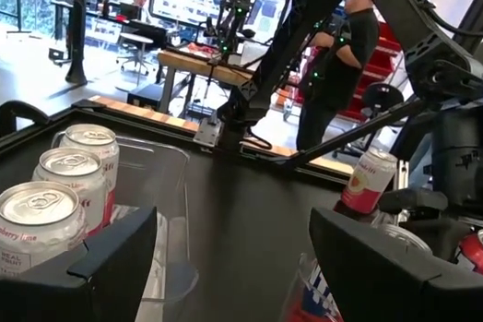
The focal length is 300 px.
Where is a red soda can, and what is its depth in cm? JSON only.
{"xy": [374, 171], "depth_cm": 57.9}
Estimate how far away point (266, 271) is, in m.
0.407
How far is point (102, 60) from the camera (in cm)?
382.1
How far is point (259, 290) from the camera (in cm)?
37.4
